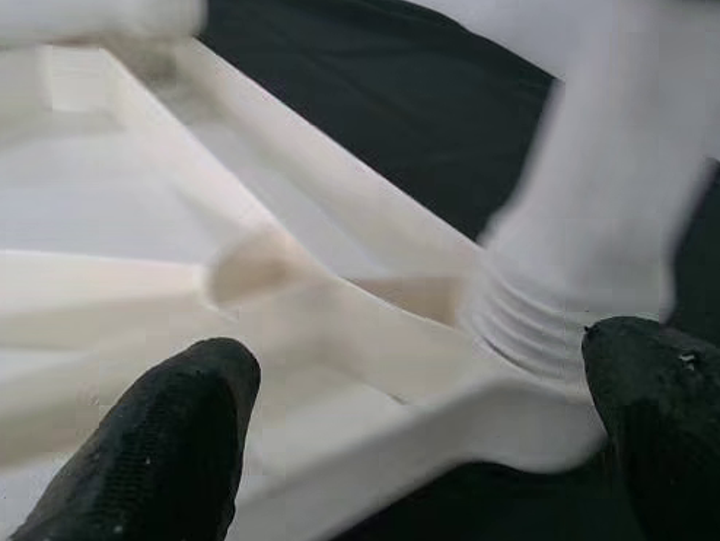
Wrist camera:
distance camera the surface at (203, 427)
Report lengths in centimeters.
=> 7.6 centimeters
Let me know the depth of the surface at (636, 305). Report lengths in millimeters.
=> 153 millimeters
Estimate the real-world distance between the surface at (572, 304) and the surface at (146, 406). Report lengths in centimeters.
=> 11.2 centimeters
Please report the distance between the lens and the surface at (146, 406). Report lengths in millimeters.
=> 73 millimeters
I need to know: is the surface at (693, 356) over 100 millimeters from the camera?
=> no
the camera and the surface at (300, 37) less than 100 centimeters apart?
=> yes
